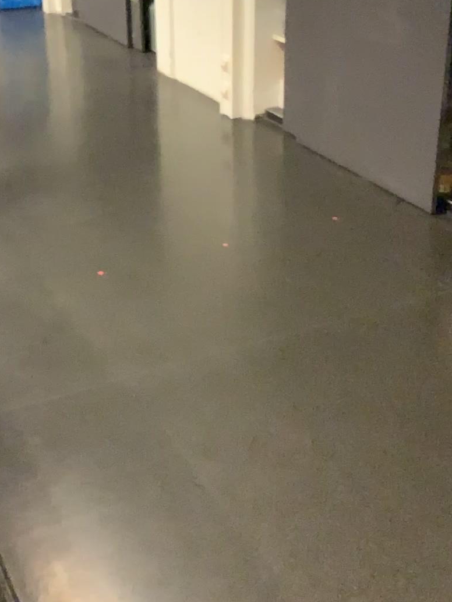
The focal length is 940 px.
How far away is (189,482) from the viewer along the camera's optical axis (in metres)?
2.28

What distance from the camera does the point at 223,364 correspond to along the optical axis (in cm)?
275

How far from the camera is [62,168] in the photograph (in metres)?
4.19

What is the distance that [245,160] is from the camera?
428 centimetres

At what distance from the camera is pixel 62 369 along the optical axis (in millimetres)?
2717

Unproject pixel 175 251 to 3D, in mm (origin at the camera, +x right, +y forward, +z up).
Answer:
(-185, 3420, 182)

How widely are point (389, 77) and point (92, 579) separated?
2442 mm

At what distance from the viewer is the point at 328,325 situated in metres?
2.94

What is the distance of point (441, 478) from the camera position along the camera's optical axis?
229 centimetres

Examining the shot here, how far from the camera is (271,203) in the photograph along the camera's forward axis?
12.5 ft

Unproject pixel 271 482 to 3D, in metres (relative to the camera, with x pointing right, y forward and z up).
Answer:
(0.11, 2.28, -0.43)

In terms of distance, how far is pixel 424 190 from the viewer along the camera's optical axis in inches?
145

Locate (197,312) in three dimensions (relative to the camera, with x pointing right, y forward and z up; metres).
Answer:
(-0.09, 3.02, -0.04)
